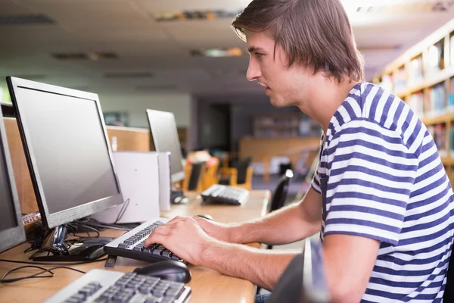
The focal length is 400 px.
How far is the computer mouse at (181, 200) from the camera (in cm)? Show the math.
Endpoints: (173, 200), (188, 200)
True size ≈ 8.1 cm
Apparent size = 188 − 173 = 15 px
Distance = focal length × true size ÷ apparent size = 400 × 8.1 ÷ 15 = 216.0 cm
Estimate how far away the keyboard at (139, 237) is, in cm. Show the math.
Endpoints: (106, 265), (182, 260)
True size ≈ 18.2 cm
Apparent size = √((182 − 106)² + (265 − 260)²) = 76 px
Distance = focal length × true size ÷ apparent size = 400 × 18.2 ÷ 76 = 95.8 cm
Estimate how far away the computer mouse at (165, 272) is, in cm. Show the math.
Endpoints: (134, 269), (190, 280)
True size ≈ 11.1 cm
Apparent size = √((190 − 134)² + (280 − 269)²) = 57 px
Distance = focal length × true size ÷ apparent size = 400 × 11.1 ÷ 57 = 77.9 cm
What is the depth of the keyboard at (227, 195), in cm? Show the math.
Endpoints: (200, 193), (248, 196)
True size ≈ 25.4 cm
Apparent size = √((248 − 200)² + (196 − 193)²) = 48 px
Distance = focal length × true size ÷ apparent size = 400 × 25.4 ÷ 48 = 211.7 cm
